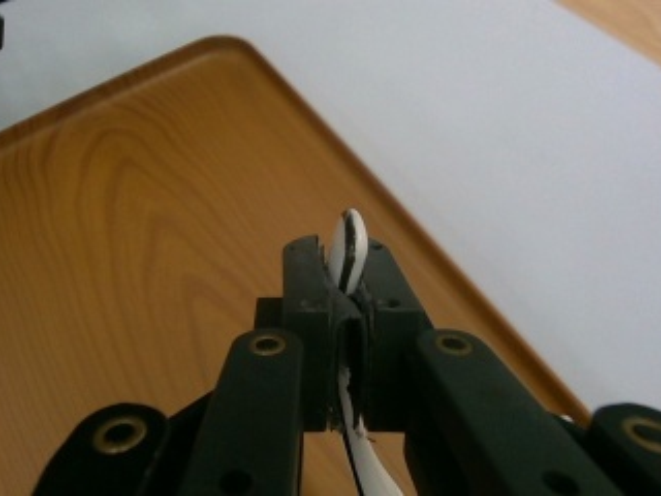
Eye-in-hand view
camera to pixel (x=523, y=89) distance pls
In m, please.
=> 0.323
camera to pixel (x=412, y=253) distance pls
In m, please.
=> 0.260
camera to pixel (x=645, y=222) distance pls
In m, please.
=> 0.273
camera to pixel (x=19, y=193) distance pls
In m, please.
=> 0.286
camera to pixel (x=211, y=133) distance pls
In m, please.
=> 0.307
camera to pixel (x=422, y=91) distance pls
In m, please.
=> 0.324
